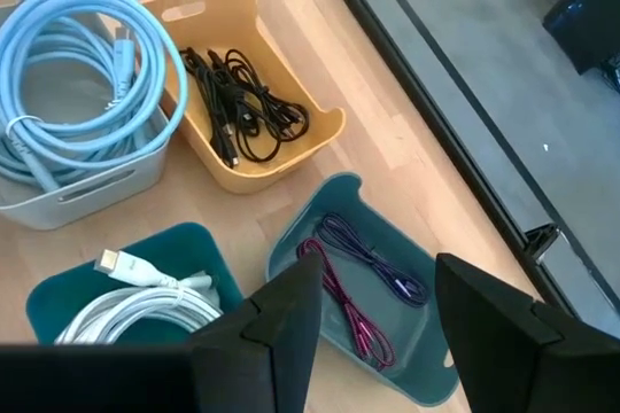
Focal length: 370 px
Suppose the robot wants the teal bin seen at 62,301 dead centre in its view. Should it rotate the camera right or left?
left

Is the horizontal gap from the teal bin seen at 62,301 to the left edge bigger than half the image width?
no

